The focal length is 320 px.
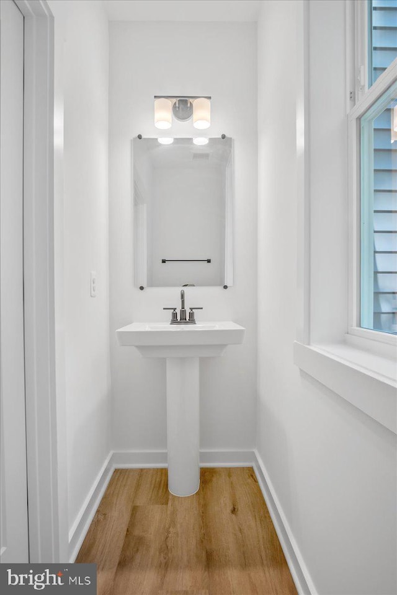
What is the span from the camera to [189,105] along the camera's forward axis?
1915mm

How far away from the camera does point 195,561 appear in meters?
1.25

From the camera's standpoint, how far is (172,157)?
1955 mm

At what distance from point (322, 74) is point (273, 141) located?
52 cm

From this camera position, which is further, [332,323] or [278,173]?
[278,173]

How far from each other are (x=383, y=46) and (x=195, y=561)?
186 cm

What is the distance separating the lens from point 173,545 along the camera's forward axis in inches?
52.2

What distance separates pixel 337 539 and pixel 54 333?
3.30 ft

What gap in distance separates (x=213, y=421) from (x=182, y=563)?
0.81m

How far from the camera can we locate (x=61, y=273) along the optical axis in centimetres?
113

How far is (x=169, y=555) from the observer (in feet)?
4.17

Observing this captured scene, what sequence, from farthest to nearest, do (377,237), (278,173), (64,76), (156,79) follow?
(156,79) → (278,173) → (64,76) → (377,237)

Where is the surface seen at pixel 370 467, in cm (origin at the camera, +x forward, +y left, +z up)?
(68, -37, -36)

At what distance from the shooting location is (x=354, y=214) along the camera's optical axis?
1032 millimetres

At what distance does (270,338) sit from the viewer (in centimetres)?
166

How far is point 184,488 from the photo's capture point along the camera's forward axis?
64.7 inches

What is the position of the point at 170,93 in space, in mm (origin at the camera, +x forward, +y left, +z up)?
(1949, 167, 1238)

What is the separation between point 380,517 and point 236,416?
138cm

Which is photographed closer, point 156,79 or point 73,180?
point 73,180

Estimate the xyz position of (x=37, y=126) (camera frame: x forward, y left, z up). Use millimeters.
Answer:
(1035, 518, 552)

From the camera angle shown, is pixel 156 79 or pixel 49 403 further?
pixel 156 79

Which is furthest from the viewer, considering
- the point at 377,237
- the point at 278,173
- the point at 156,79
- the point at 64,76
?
the point at 156,79

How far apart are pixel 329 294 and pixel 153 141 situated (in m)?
1.47
